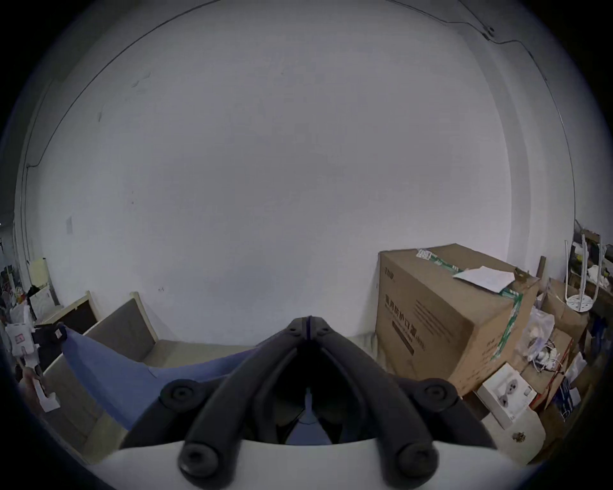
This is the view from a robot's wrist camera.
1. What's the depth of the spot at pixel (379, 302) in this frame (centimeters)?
90 centimeters.
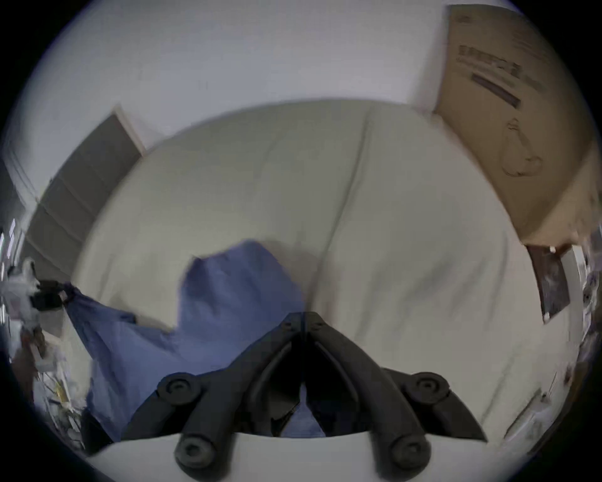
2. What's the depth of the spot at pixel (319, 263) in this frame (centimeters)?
21 centimeters.
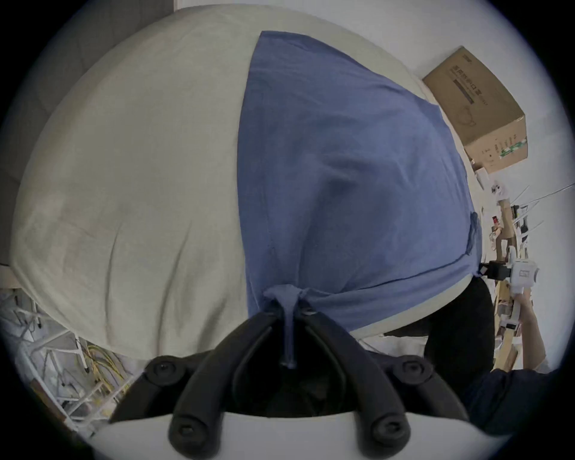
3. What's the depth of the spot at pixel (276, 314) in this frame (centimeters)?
9 centimeters.
